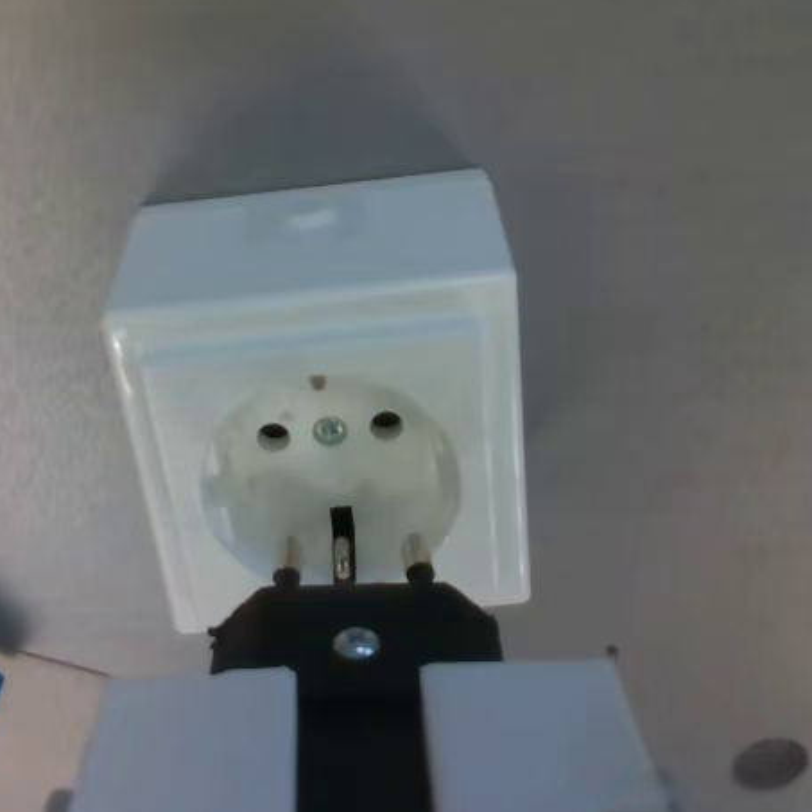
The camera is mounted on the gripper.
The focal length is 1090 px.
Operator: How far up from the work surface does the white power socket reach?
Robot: about 0.050 m
